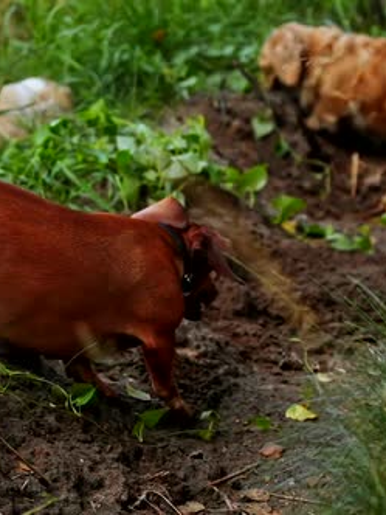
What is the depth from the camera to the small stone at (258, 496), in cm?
376.0
